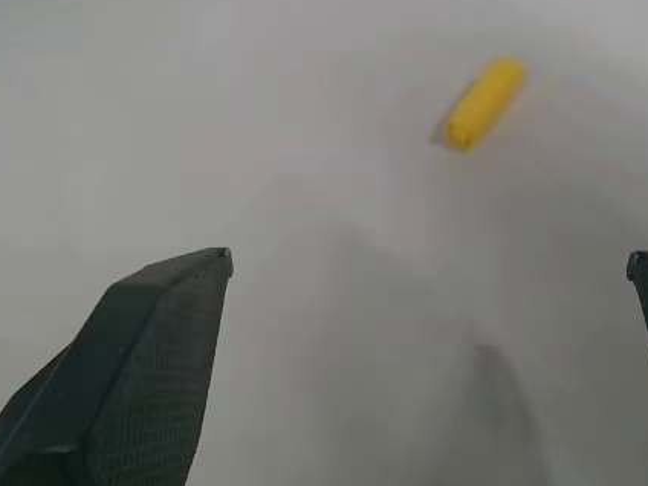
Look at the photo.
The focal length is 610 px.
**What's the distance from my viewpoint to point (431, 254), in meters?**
It's 0.148 meters away.

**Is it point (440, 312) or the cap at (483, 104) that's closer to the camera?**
The closer one is point (440, 312).

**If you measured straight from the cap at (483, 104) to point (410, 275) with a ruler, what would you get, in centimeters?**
Somewhere around 5.9 centimeters.

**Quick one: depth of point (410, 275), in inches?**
Its depth is about 5.7 inches.

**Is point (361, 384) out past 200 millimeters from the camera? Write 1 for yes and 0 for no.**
0

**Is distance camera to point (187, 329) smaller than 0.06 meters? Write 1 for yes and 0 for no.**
0

